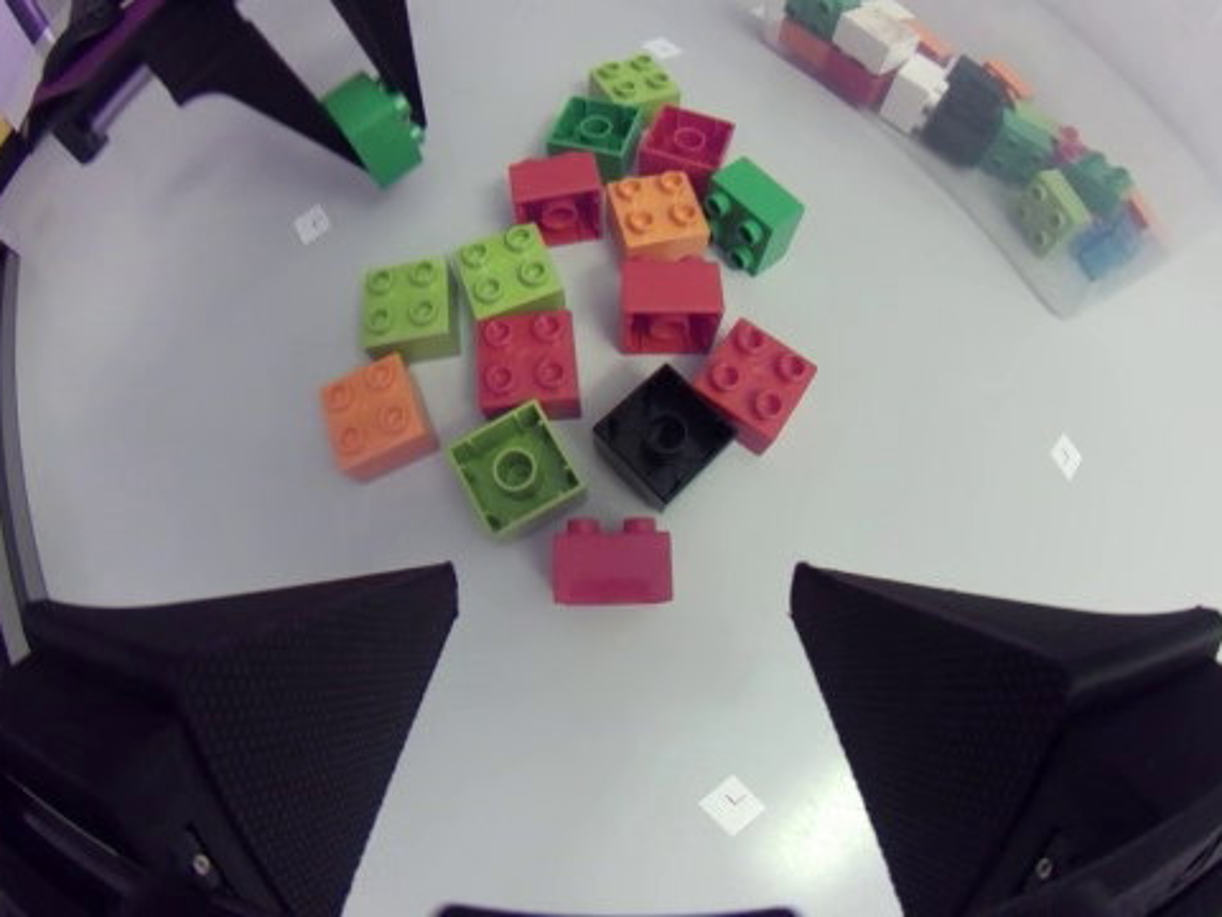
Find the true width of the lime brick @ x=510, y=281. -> Somewhere near 3.1 centimeters.
